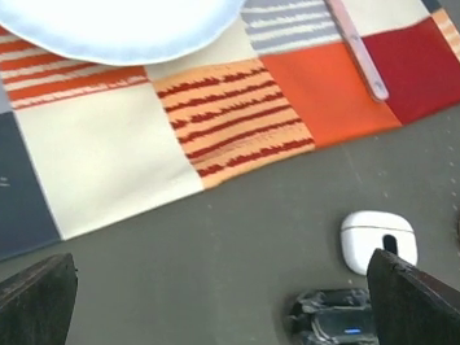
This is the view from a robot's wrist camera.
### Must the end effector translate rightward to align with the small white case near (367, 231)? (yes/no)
yes

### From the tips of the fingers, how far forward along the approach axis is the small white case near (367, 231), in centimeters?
12.1 cm

